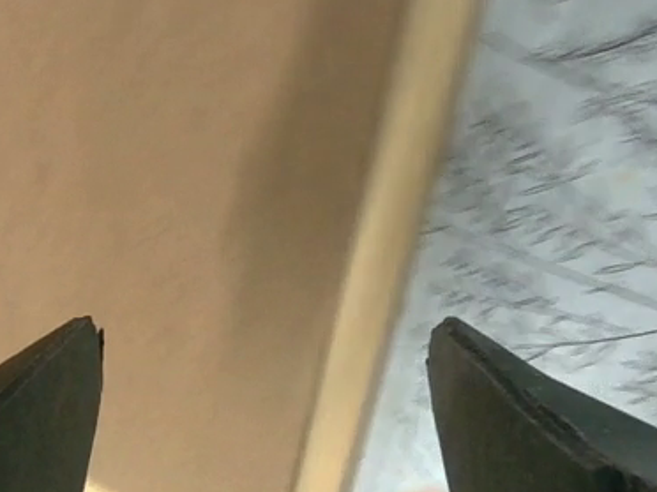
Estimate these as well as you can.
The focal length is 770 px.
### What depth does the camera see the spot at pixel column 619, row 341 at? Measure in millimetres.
Estimated at 187 millimetres.

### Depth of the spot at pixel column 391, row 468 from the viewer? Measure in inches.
Its depth is about 8.6 inches.

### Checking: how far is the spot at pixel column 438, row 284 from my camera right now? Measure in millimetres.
About 201 millimetres from the camera.

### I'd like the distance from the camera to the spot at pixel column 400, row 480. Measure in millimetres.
217 millimetres from the camera.

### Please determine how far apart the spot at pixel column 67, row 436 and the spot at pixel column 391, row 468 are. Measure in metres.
About 0.124 metres apart.

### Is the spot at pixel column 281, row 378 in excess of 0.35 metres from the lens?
No.

